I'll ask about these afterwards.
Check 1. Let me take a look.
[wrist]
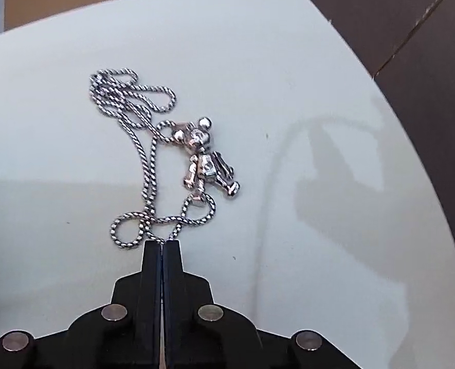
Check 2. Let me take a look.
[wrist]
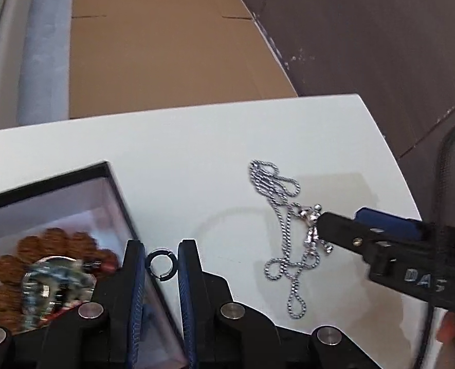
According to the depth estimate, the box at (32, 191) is 139 mm from the camera.
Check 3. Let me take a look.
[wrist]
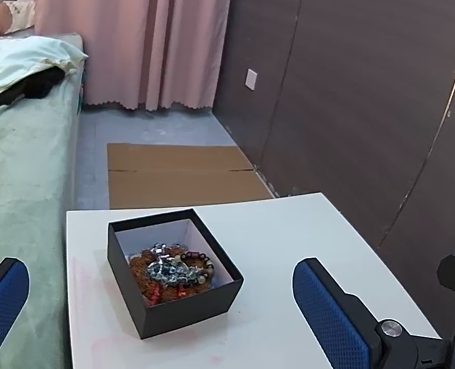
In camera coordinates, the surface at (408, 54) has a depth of 706 mm.
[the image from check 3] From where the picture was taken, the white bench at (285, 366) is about 288 mm away.
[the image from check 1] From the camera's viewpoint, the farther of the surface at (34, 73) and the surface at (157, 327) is the surface at (34, 73).
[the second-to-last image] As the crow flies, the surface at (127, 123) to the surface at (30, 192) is 111 mm.
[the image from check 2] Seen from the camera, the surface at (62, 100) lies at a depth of 711 mm.
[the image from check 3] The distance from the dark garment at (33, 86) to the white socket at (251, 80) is 1075 mm.
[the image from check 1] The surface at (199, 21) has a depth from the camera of 180 mm.
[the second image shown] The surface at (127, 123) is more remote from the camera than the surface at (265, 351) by 170 mm.
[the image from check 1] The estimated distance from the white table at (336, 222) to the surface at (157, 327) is 113 mm.
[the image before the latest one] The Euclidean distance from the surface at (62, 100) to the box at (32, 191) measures 693 mm.
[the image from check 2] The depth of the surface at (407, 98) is 615 mm.
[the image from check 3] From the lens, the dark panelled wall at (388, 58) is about 773 mm away.
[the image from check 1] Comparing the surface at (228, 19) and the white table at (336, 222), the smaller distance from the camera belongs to the white table at (336, 222).
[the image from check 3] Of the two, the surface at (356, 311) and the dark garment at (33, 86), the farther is the dark garment at (33, 86).
